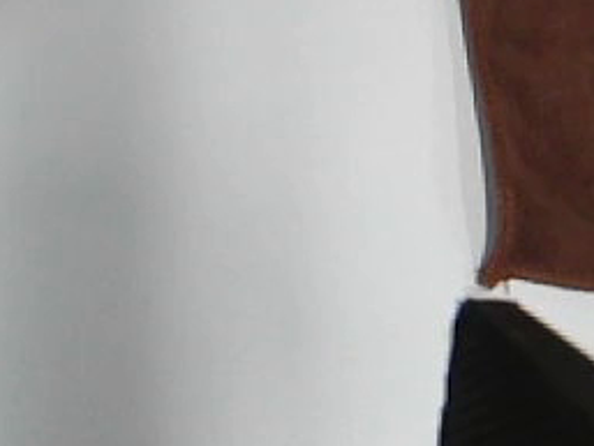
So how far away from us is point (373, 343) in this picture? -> 13.6 inches
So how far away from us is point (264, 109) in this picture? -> 13.4 inches
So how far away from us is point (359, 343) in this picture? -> 13.6 inches
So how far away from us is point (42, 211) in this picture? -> 12.6 inches
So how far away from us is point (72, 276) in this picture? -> 12.7 inches
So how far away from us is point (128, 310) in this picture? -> 12.8 inches
